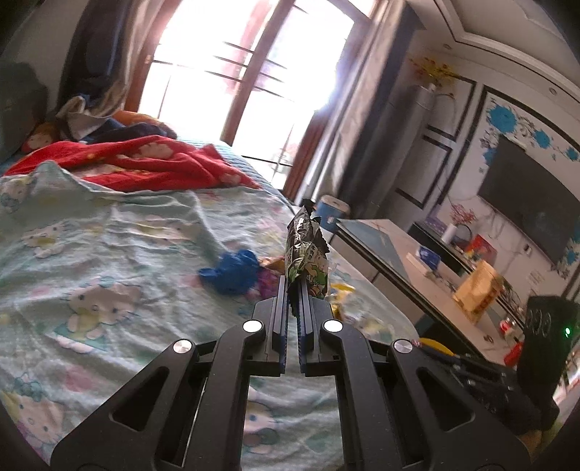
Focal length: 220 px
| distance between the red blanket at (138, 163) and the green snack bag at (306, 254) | 51.0 centimetres |
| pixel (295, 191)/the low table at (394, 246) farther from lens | Pixel (295, 191) |
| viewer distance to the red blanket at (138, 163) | 42.3 centimetres |
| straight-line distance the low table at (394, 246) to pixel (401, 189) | 162.9 centimetres |
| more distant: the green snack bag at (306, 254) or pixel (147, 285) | Pixel (147, 285) |
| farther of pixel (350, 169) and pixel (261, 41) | Pixel (350, 169) |
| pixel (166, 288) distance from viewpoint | 24.4 centimetres |
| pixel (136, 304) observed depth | 20.3 centimetres |
